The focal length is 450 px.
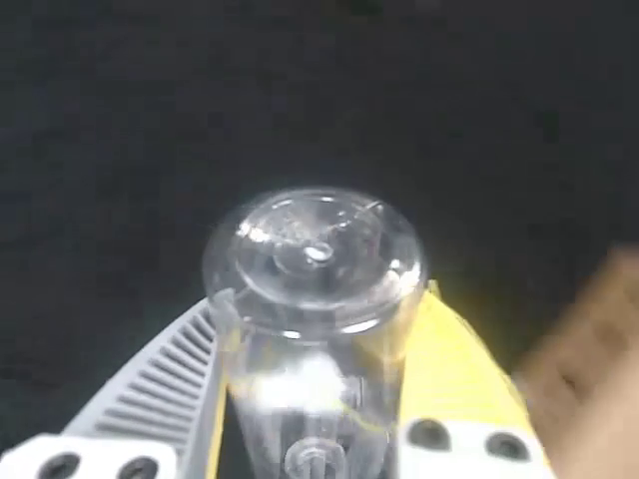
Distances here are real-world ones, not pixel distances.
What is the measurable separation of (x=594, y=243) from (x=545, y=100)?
87 millimetres

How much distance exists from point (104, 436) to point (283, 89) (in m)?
0.18

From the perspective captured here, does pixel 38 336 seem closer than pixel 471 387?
No

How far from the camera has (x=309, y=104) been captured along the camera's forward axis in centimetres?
22.4

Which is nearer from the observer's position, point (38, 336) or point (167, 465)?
point (167, 465)

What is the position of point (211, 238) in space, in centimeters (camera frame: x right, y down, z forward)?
(-4.5, 0.2, 21.0)

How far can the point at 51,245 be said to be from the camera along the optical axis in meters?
0.19

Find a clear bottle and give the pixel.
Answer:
(315, 249)

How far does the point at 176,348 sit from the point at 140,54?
0.16 meters

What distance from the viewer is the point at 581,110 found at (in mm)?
263

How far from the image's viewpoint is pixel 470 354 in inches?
4.03

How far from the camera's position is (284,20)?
0.732 feet

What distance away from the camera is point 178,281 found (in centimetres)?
20.5

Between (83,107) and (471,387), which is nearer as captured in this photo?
(471,387)

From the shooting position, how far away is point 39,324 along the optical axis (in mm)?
191

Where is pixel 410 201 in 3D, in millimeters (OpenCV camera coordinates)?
(53, -17, 234)

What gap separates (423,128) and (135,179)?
14.5cm

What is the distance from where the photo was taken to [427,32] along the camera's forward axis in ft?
0.79
